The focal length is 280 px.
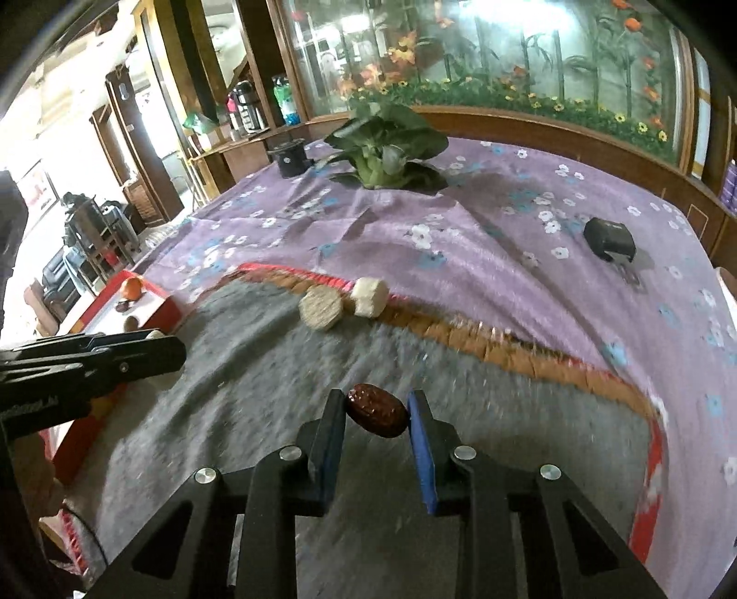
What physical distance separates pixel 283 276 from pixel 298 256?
3.2 cm

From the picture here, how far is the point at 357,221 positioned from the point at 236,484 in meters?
0.267

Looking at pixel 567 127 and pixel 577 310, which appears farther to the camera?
pixel 567 127

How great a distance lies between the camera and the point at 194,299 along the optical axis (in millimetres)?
270

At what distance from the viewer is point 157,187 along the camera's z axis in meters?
2.503

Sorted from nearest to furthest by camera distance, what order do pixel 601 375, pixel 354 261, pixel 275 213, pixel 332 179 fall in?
pixel 601 375
pixel 354 261
pixel 275 213
pixel 332 179

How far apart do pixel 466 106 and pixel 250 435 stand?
1.277 metres

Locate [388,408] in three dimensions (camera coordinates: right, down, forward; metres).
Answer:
(0.007, 0.032, 0.111)

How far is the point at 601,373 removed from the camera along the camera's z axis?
126 millimetres

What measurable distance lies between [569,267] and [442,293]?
12.6cm

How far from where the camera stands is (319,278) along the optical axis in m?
0.226

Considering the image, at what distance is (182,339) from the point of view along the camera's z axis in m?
0.221

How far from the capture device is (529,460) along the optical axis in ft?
0.387

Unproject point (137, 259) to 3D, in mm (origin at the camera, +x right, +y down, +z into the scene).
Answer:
(-2715, -797, 2384)

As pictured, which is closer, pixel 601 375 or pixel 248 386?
pixel 601 375

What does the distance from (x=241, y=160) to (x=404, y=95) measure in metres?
0.995

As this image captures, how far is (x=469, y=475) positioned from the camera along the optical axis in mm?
67

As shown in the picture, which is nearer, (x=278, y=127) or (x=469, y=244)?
(x=469, y=244)

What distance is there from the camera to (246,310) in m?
0.225

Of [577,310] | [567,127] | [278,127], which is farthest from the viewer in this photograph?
[278,127]

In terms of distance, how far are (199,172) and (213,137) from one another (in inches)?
13.76

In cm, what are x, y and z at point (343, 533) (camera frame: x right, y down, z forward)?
(-1.4, 10.2, 11.4)

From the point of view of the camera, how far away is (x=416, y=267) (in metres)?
0.225
